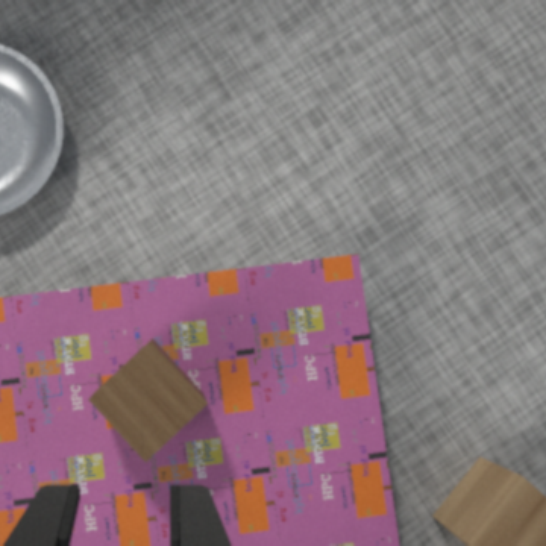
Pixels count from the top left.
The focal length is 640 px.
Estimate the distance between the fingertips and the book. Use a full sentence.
Measured at the fingertips, my distance to the book is 129 mm.
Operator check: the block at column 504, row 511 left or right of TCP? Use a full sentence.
To reach the block at column 504, row 511, the hand has to go right.
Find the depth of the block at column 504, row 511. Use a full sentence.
Looking through the camera, the block at column 504, row 511 is about 264 mm away.
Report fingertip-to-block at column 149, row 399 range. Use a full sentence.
The straight-line distance between the gripper tips and the block at column 149, row 399 is 89 mm.
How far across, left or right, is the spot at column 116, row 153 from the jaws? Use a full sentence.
For the fingers to line up with the spot at column 116, row 153, the hand should shift 15 mm left.
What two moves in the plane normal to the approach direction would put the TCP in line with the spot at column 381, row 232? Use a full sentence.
Relative to where the gripper currently aims, the spot at column 381, row 232 lies 111 mm right and 24 mm up.
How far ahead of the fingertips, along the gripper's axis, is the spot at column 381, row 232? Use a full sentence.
Only counting the approach direction, the spot at column 381, row 232 is forward of the fingertip plane by 166 mm.
